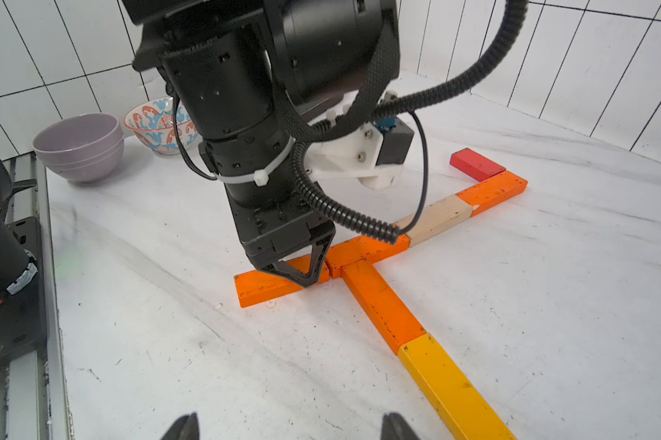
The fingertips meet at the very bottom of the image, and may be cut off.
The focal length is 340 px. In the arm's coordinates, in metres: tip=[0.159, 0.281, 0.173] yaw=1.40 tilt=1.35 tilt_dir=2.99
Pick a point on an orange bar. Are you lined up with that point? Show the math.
Orange bar: at (399, 327)
Going straight down, the gripper lands: below the image
Error right in the image ≈ 0.080 m
Error up in the image ≈ 0.132 m
Image right, in the arm's axes = (cos(yaw), sin(yaw)) = (cos(1.40), sin(1.40)) = (0.170, 0.985)
Image up, in the arm's axes = (-sin(yaw), cos(yaw)) = (-0.985, 0.170)
Move = error right × image right + error up × image up = 0.080 × (0.170, 0.985) + 0.132 × (-0.985, 0.170) = (-0.116, 0.101) m
New position = tip + move = (0.159, 0.281) + (-0.116, 0.101) = (0.043, 0.382) m
Distance to move = √((-0.116)² + 0.101²) = 0.154 m
Lined up (within 0.02 m)? 0.154 ≥ 0.02, so no
